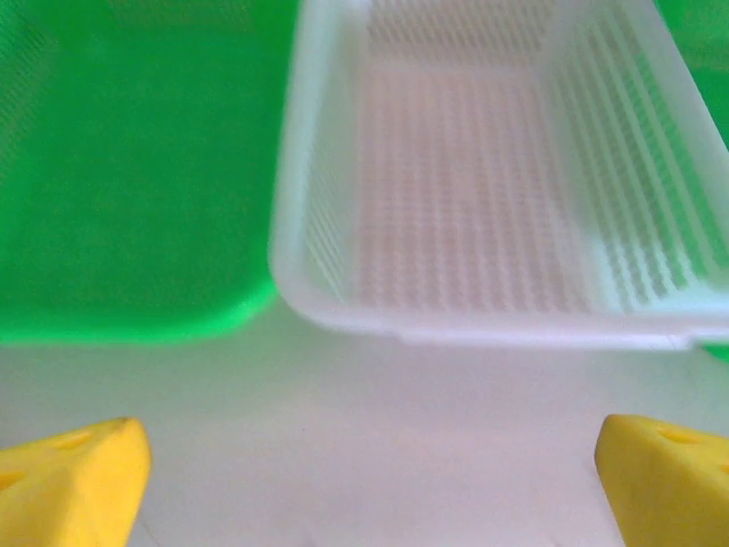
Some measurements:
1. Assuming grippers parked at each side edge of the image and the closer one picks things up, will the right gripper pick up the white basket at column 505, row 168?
yes
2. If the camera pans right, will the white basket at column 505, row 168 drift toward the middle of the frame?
yes
